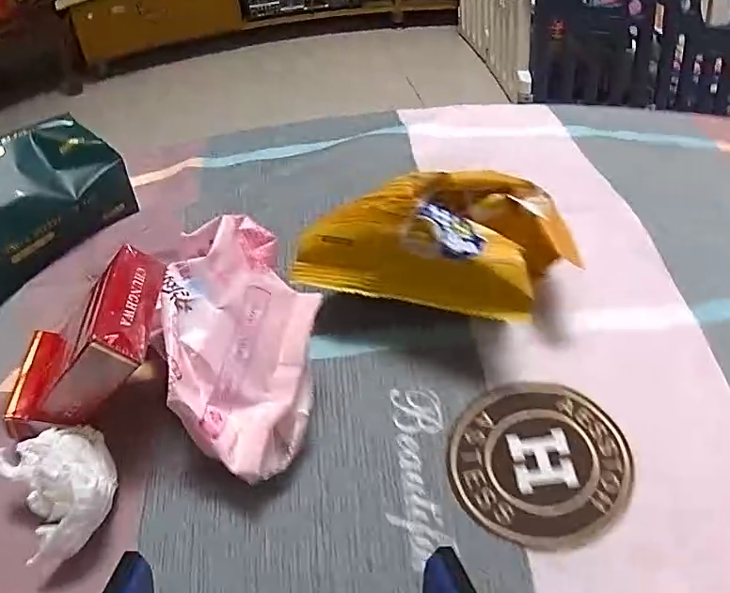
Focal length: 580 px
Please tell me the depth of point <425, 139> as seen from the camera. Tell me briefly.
Depth: 43.0 cm.
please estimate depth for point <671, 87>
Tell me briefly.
Looks like 144.0 cm.
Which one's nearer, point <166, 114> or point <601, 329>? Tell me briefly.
The nearer one is point <601, 329>.
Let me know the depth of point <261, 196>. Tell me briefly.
Around 38.2 cm.
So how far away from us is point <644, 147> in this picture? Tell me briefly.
43.0 cm or so.
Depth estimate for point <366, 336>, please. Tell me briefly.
28.6 cm.
